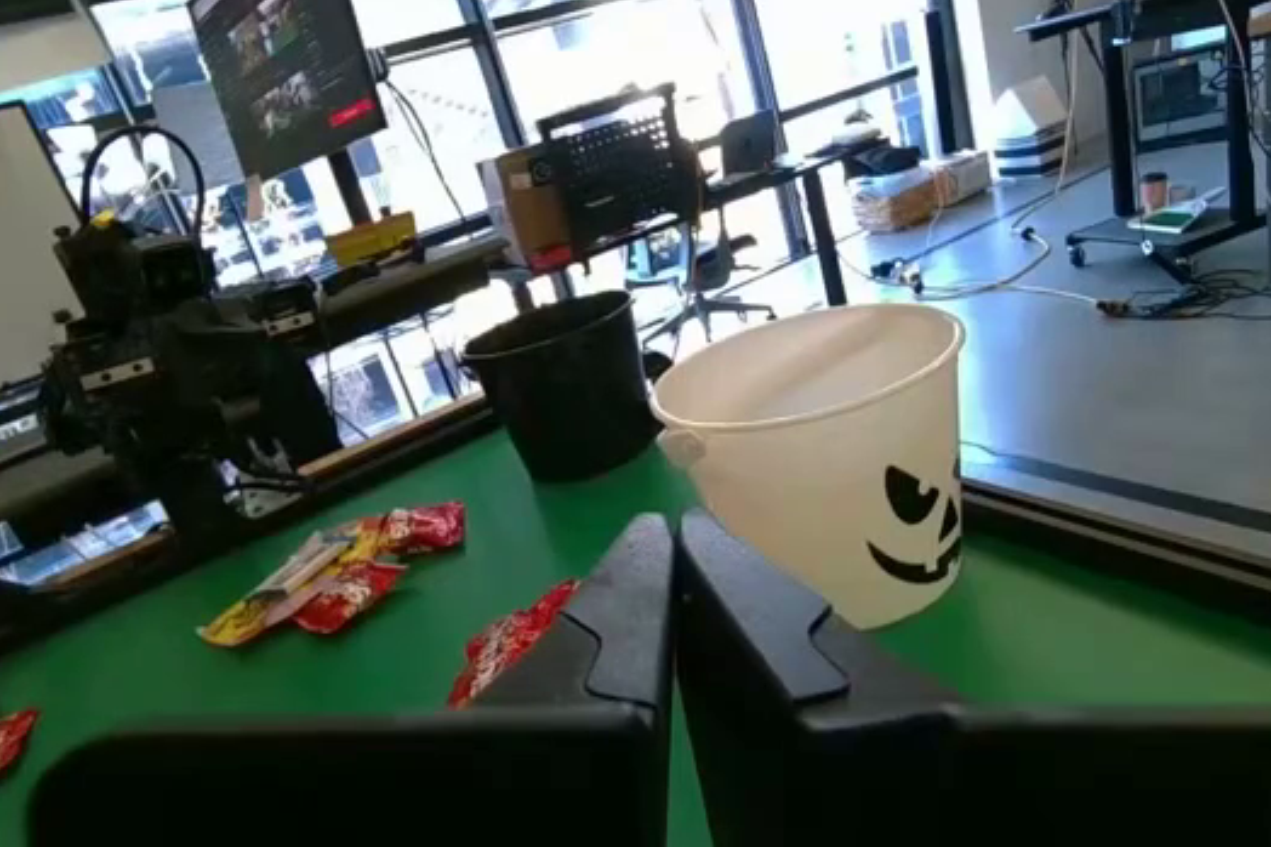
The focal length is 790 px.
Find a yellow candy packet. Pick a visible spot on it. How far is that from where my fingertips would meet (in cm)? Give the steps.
Where the fingertips would meet: pixel (680, 548), depth ≈ 10.9 cm
Yellow candy packet: pixel (343, 547), depth ≈ 60.3 cm
Ahead = object depth − fingertip depth = 60.3 − 10.9 = 49.4 cm
Right of the fingertips ≈ -21.0 cm
Down from the fingertips ≈ 8.4 cm
Total distance = √(ahead² + right² + down²) = √(49.4² + (-21.0)² + 8.4²) = 54.3 cm
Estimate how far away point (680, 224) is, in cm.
282.2
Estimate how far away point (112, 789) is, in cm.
3.5
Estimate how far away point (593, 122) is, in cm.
260.9
